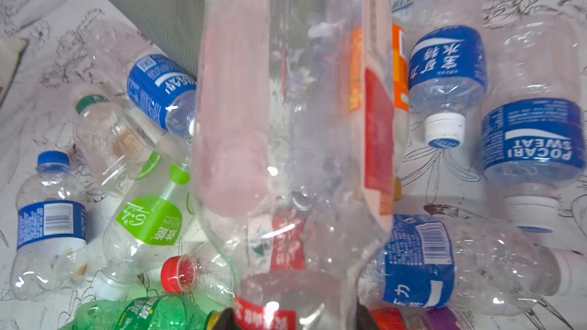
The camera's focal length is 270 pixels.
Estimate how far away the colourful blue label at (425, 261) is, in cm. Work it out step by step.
True size ≈ 4.7 cm
Edge pixels: (385, 260), (453, 262)
Size in pixels = √((453 − 385)² + (262 − 260)²) = 68 px
Depth = focal length × true size ÷ size in pixels = 270 × 4.7 ÷ 68 = 18.7 cm
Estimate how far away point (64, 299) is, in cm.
31.8
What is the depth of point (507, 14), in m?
0.290
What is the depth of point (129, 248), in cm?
25.2
